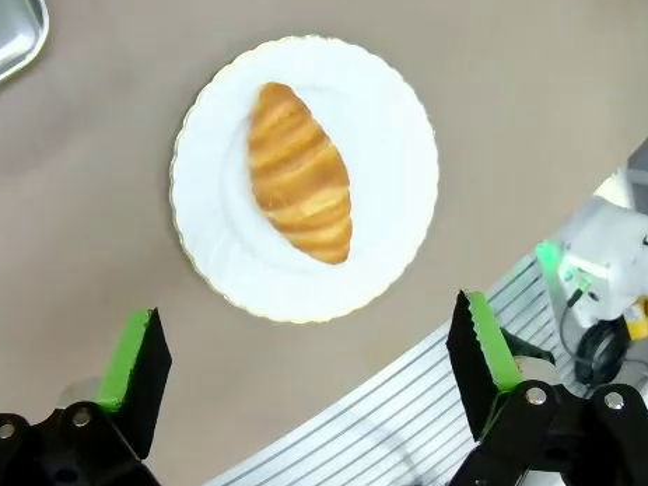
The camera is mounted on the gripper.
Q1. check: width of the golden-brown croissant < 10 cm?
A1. Yes

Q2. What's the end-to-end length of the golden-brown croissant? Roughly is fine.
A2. 12 cm

